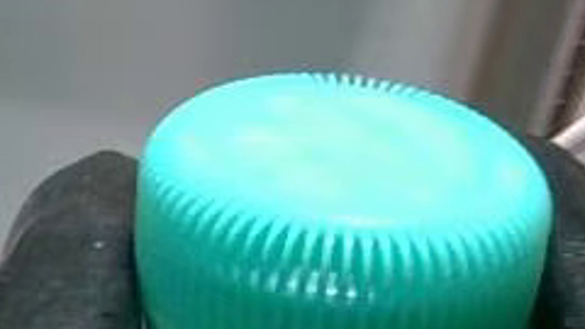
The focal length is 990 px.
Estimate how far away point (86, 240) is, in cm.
7.2
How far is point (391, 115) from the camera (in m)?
0.080
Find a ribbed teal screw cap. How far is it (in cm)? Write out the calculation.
Location: (344, 227)
Edge pixels: (137, 234), (531, 300)
Apparent size = √((531 − 137)² + (300 − 234)²) = 399 px
Physical size ≈ 2.8 cm
Depth = focal length × physical size ÷ apparent size = 990 × 2.8 ÷ 399 = 6.9 cm
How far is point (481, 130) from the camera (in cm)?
7.9
